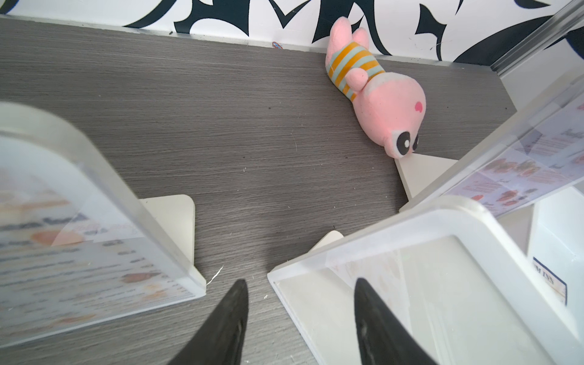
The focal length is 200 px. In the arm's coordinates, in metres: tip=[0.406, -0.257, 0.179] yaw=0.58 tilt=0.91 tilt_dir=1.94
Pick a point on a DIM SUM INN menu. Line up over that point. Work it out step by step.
DIM SUM INN menu: pixel (79, 236)
Where the gripper would land: (263, 278)
Error right in the image ≈ -0.089 m
Error up in the image ≈ 0.020 m
Image right, in the arm's axes = (cos(yaw), sin(yaw)) = (cos(0.58), sin(0.58)) = (0.836, 0.548)
Image up, in the arm's axes = (-sin(yaw), cos(yaw)) = (-0.548, 0.836)
Move = error right × image right + error up × image up = -0.089 × (0.836, 0.548) + 0.020 × (-0.548, 0.836) = (-0.085, -0.032) m
Target = tip + move = (0.406, -0.257) + (-0.085, -0.032) = (0.321, -0.289) m
Distance to move = √((-0.085)² + (-0.032)²) = 0.091 m
Lined up before moving (within 0.02 m)? 0.091 ≥ 0.02, so no
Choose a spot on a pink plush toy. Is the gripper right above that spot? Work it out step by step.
Pink plush toy: pixel (379, 95)
Where the gripper would land: (263, 278)
Error right in the image ≈ 0.134 m
Error up in the image ≈ 0.211 m
Image right, in the arm's axes = (cos(yaw), sin(yaw)) = (cos(0.58), sin(0.58)) = (0.836, 0.548)
Image up, in the arm's axes = (-sin(yaw), cos(yaw)) = (-0.548, 0.836)
Move = error right × image right + error up × image up = 0.134 × (0.836, 0.548) + 0.211 × (-0.548, 0.836) = (-0.004, 0.250) m
Target = tip + move = (0.406, -0.257) + (-0.004, 0.250) = (0.402, -0.007) m
Distance to move = √((-0.004)² + 0.250²) = 0.250 m
Lined up (within 0.02 m)? 0.250 ≥ 0.02, so no
